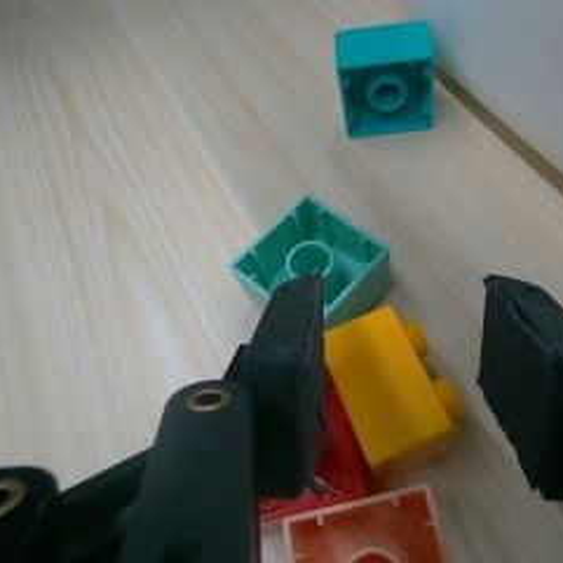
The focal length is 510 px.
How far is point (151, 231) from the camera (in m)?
0.176
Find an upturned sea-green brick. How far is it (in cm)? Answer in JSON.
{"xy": [317, 261], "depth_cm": 14.4}
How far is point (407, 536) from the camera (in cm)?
10.7
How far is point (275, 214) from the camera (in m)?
0.174
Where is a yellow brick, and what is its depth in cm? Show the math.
Position in the image: (388, 388)
Opposite edges: (344, 411), (431, 374)
Size in the image = √((431 − 344)² + (411 − 374)²) = 95 px
Real size ≈ 2.0 cm
Distance = focal length × real size ÷ size in the image = 510 × 2.0 ÷ 95 = 10.7 cm
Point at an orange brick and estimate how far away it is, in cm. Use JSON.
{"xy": [364, 531], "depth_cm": 10.7}
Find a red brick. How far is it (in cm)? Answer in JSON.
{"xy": [334, 460], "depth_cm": 11.5}
